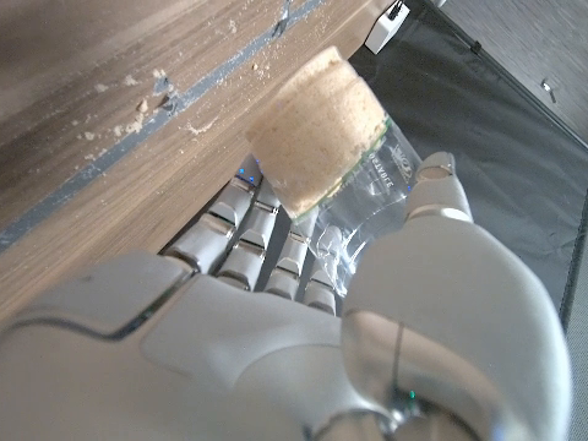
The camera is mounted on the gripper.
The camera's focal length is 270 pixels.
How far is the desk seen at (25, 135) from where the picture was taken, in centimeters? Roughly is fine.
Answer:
16 centimeters
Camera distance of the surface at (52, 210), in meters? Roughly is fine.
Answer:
0.21 meters
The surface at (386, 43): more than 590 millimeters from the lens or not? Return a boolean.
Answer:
True
